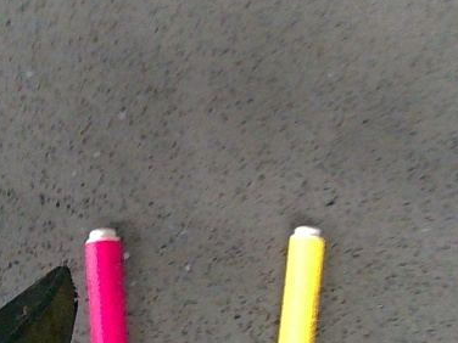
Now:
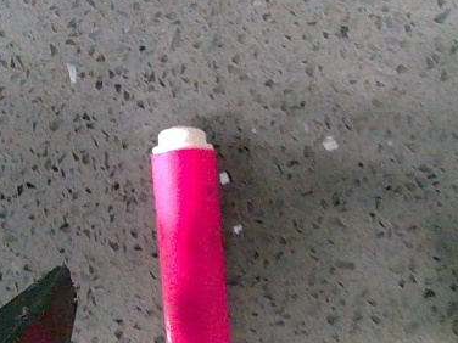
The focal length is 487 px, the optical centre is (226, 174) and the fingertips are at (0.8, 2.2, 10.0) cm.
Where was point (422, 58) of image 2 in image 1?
[232, 189]
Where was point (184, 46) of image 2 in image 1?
[106, 183]
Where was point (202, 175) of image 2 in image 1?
[113, 255]
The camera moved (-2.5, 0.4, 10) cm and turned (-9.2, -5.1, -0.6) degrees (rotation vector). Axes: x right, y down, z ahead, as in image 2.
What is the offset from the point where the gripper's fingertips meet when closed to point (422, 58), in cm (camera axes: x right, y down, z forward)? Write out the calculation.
In image 1: (232, 189)
Lens distortion: small
Corrected for the turn = (232, 189) rotated by (9.2, 5.1, 0.6) degrees = (276, 111)
Disparity in x = 276 − 422 = -146 px
Pixels from centre = 276 − 226 = 50 px
Depth = (focal length × move right − pixels from centre × move ahead) / disparity = (487 × (-2.5) − 50 × 10) / (-146) = (-1217.5 − 500) / (-146) = -1717.5 / (-146) = 11.8 cm
Right of the camera = (x − centre x) × depth / focal length = (422 − 226) × 11.8 / 487 = 4.7 cm
Down from the camera = (y − centre y) × depth / focal length = (58 − 174) × 11.8 / 487 = -2.8 cm
Offset = (right, down, depth) − fingertips = (4.7, -2.8, 11.8) − (0.8, 2.2, 10.0) = (3.9, -5.0, 1.8) cm
Between the fingers? no
